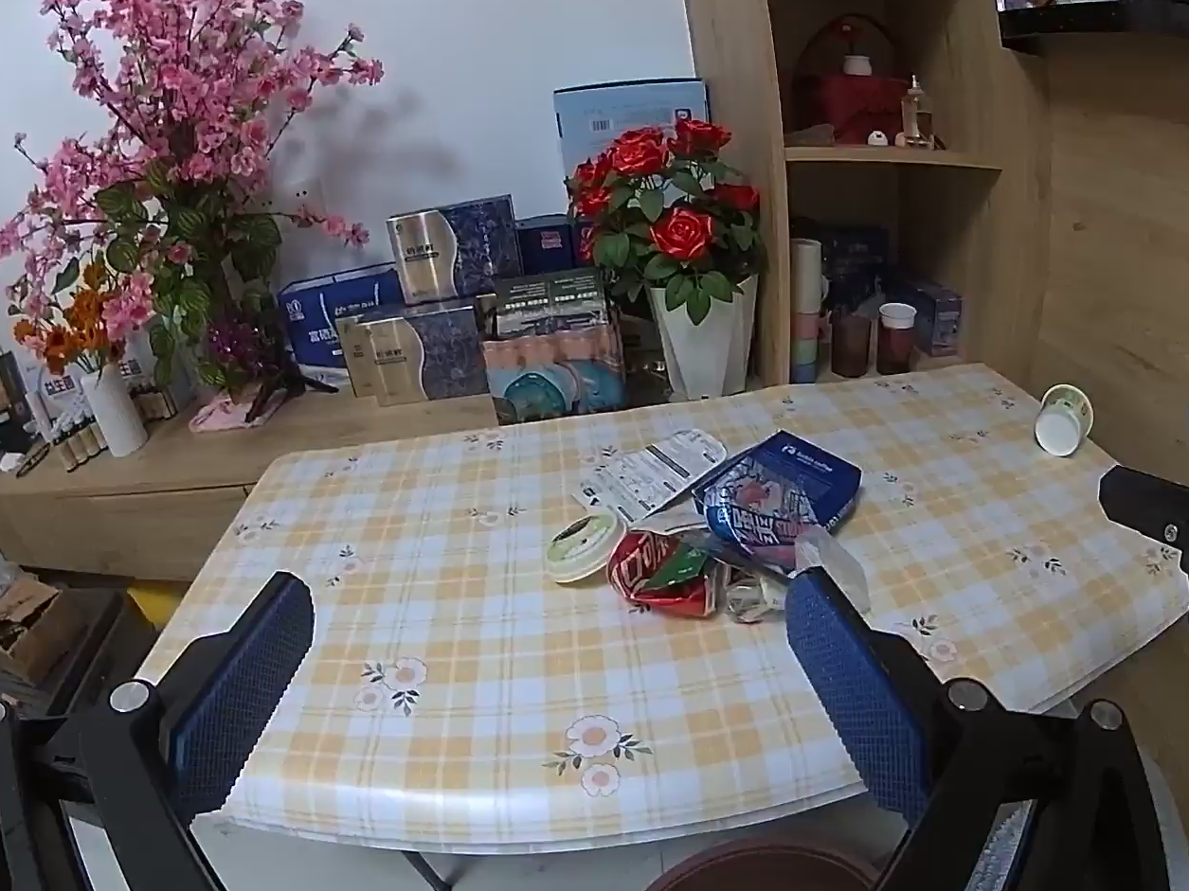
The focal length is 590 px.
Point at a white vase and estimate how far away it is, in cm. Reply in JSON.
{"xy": [708, 355], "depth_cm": 83.8}
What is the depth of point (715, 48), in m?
0.80
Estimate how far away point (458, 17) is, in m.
0.92
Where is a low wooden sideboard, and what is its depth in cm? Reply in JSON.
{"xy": [150, 513], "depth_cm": 93.8}
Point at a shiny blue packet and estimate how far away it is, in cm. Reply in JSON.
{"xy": [782, 488], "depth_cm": 48.9}
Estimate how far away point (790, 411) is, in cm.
76.4
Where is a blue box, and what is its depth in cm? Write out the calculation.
Location: (455, 248)
Edge pixels: (396, 262), (516, 240)
Span in pixels = sqrt((516 - 396)**2 + (262 - 240)**2) = 122 px
Actual span ~ 20.9 cm
Depth = focal length * actual span / span in pixels = 590 * 20.9 / 122 = 101.1 cm
